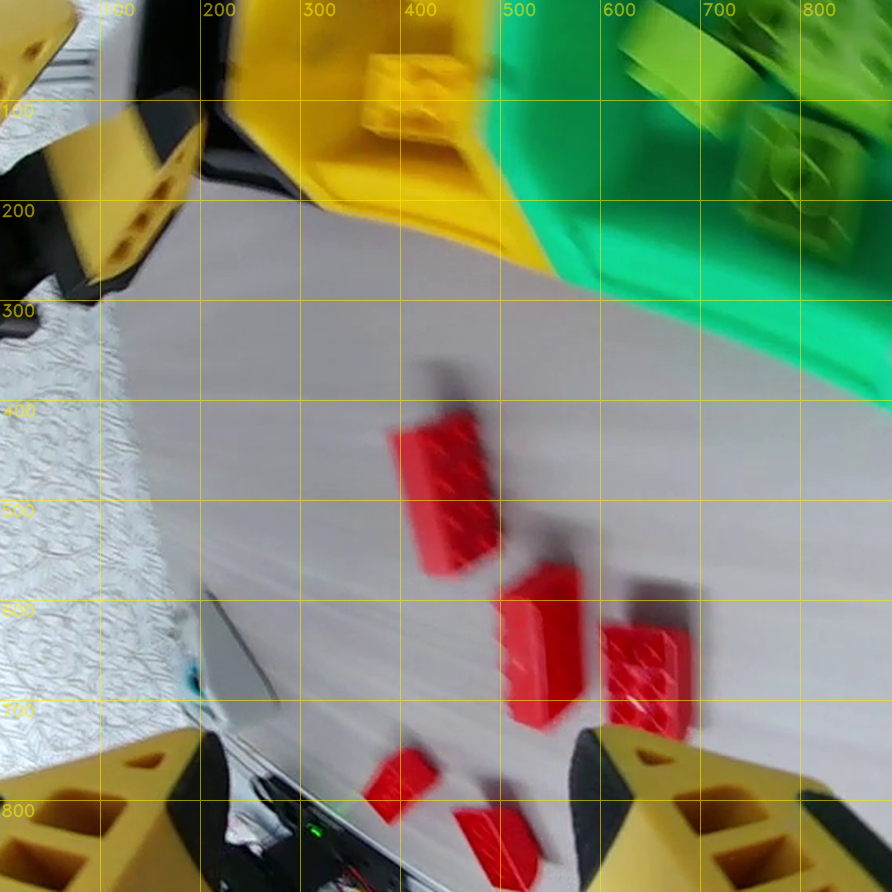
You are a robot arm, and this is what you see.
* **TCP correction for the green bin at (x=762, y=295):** 3.3 inches to the right, then 2.0 inches up.
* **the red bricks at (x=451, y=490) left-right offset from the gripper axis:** 0.6 inches to the right.
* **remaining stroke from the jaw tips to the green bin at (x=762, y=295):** 3.3 inches.
